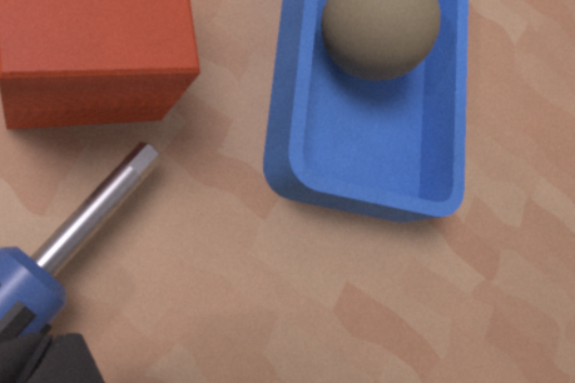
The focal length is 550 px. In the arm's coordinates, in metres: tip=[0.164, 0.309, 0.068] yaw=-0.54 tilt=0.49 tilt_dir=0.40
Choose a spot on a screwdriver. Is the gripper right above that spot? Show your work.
Screwdriver: pixel (15, 283)
Going straight down, the gripper lands at: (48, 326)
Offset right in the picture ~ -0.010 m
Offset up in the picture ~ 0.014 m
Picture right, in the arm's axes = (cos(yaw), sin(yaw)) = (cos(-0.54), sin(-0.54)) = (0.858, -0.514)
Picture up, in the arm's axes = (-sin(yaw), cos(yaw)) = (0.514, 0.858)
Move = offset right * picture right + offset up * picture up = -0.010 * (0.858, -0.514) + 0.014 * (0.514, 0.858) = (-0.001, 0.017) m
Target = tip + move = (0.164, 0.309) + (-0.001, 0.017) = (0.163, 0.326) m
Distance to move = sqrt((-0.001)**2 + 0.017**2) = 0.017 m
Lined up (within 0.02 m)? 0.017 < 0.02, so yes
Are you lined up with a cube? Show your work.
Cube: pixel (88, 8)
Going straight down, the gripper lands at: (48, 326)
Offset right in the picture ~ 0.002 m
Offset up in the picture ~ 0.083 m
Picture right, in the arm's axes = (cos(yaw), sin(yaw)) = (cos(-0.54), sin(-0.54)) = (0.858, -0.514)
Picture up, in the arm's axes = (-sin(yaw), cos(yaw)) = (0.514, 0.858)
Move = offset right * picture right + offset up * picture up = 0.002 * (0.858, -0.514) + 0.083 * (0.514, 0.858) = (0.044, 0.070) m
Target = tip + move = (0.164, 0.309) + (0.044, 0.070) = (0.208, 0.379) m
Distance to move = sqrt(0.044**2 + 0.070**2) = 0.083 m
Lined up (within 0.02 m)? 0.083 >= 0.02, so no
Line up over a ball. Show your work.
Ball: pixel (380, 21)
Going straight down, the gripper lands at: (48, 326)
Offset right in the picture ~ 0.099 m
Offset up in the picture ~ 0.100 m
Picture right, in the arm's axes = (cos(yaw), sin(yaw)) = (cos(-0.54), sin(-0.54)) = (0.858, -0.514)
Picture up, in the arm's axes = (-sin(yaw), cos(yaw)) = (0.514, 0.858)
Move = offset right * picture right + offset up * picture up = 0.099 * (0.858, -0.514) + 0.100 * (0.514, 0.858) = (0.136, 0.035) m
Target = tip + move = (0.164, 0.309) + (0.136, 0.035) = (0.300, 0.344) m
Distance to move = sqrt(0.136**2 + 0.035**2) = 0.140 m
Lined up before the move (within 0.02 m)? 0.140 >= 0.02, so no
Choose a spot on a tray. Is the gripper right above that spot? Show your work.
Tray: pixel (357, 114)
Going straight down, the gripper lands at: (48, 326)
Offset right in the picture ~ 0.112 m
Offset up in the picture ~ 0.079 m
Picture right, in the arm's axes = (cos(yaw), sin(yaw)) = (cos(-0.54), sin(-0.54)) = (0.858, -0.514)
Picture up, in the arm's axes = (-sin(yaw), cos(yaw)) = (0.514, 0.858)
Move = offset right * picture right + offset up * picture up = 0.112 * (0.858, -0.514) + 0.079 * (0.514, 0.858) = (0.137, 0.010) m
Target = tip + move = (0.164, 0.309) + (0.137, 0.010) = (0.301, 0.319) m
Distance to move = sqrt(0.137**2 + 0.010**2) = 0.137 m
Lined up (within 0.02 m)? 0.137 >= 0.02, so no
